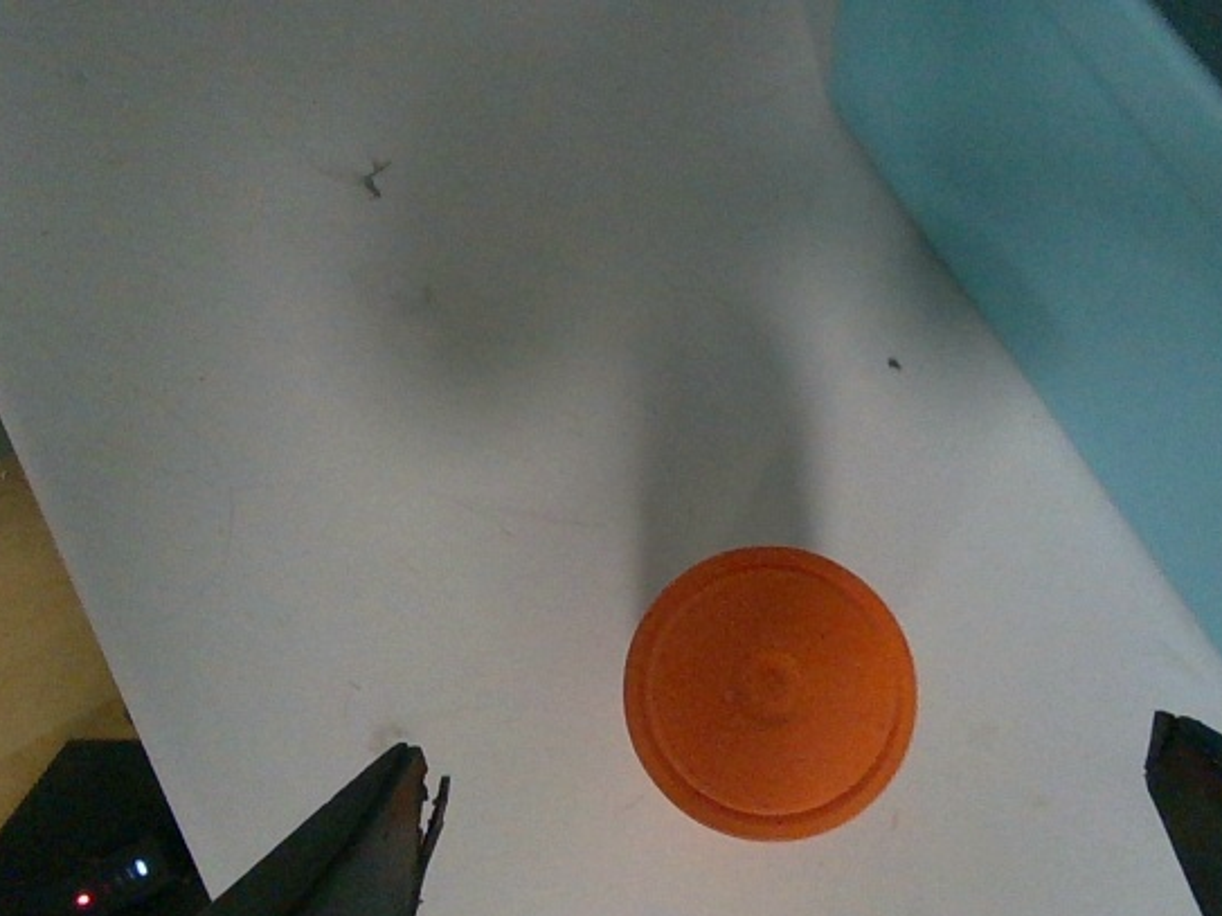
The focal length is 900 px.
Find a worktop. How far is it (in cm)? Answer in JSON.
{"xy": [525, 338], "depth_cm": 23.1}
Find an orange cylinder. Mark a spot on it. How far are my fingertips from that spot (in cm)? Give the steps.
Where the fingertips would meet: at (750, 752), depth ≈ 10.0 cm
Orange cylinder: at (770, 692), depth ≈ 13.2 cm
Ahead = object depth - fingertip depth = 13.2 - 10.0 = 3.2 cm
Right of the fingertips ≈ 0.5 cm
Down from the fingertips ≈ -0.2 cm
Straight-line distance = √(ahead² + right² + down²) = √(3.2² + 0.5² + (-0.2)²) = 3.2 cm
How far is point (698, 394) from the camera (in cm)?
22.7
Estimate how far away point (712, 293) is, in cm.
23.4
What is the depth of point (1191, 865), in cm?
9.6
